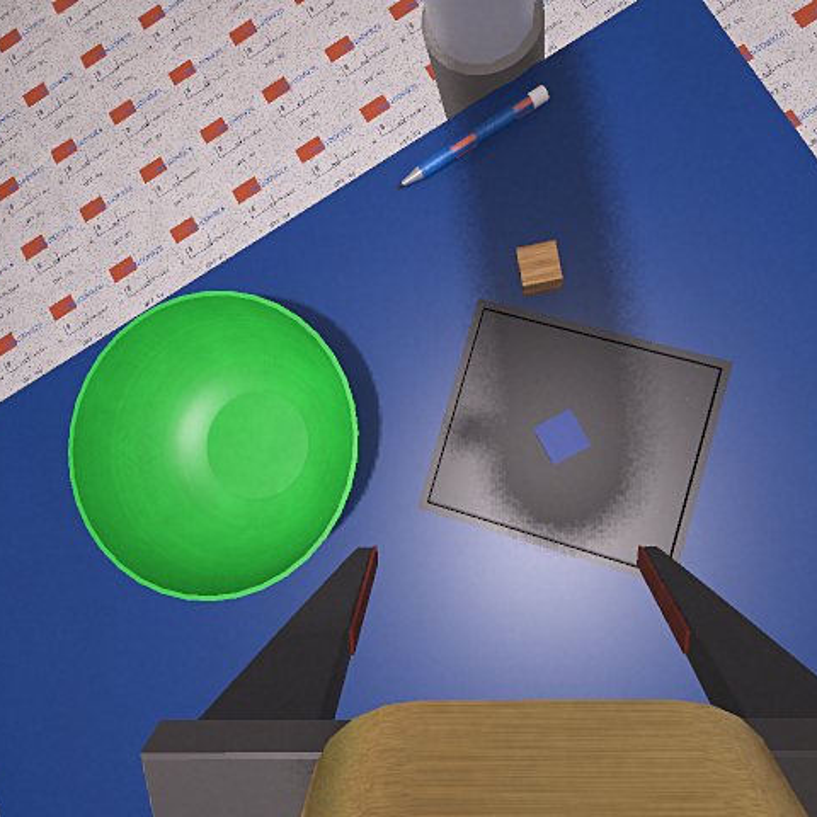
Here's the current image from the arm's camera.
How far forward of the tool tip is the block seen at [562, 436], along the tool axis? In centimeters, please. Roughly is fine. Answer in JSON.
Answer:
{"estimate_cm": 23}
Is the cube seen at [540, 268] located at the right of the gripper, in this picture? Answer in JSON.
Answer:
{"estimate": true}
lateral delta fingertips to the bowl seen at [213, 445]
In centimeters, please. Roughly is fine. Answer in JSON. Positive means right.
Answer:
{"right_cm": -20}
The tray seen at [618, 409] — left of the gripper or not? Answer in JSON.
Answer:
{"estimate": false}
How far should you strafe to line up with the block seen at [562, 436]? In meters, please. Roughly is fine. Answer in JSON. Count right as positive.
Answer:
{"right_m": 0.05}
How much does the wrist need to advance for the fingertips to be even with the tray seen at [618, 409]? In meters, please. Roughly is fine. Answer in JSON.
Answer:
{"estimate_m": 0.26}
